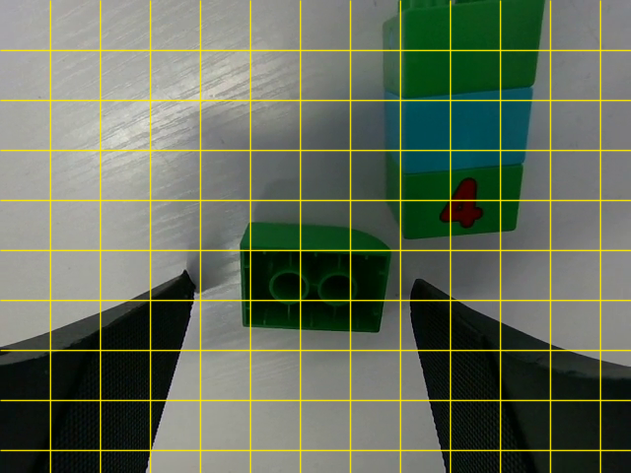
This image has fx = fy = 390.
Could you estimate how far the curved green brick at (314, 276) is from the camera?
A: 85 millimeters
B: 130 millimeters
B: 130 millimeters
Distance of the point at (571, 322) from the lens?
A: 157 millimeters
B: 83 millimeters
A: 157 millimeters
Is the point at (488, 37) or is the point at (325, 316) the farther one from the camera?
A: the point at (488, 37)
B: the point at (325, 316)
B: the point at (325, 316)
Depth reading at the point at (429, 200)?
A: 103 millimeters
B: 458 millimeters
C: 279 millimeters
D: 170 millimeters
A: 103 millimeters
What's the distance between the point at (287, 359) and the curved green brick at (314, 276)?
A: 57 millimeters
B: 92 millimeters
A: 57 millimeters
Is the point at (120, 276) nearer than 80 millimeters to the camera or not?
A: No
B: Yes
A: No
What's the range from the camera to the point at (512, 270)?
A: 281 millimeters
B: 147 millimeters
B: 147 millimeters
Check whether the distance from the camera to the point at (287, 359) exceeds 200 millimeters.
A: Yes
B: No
B: No
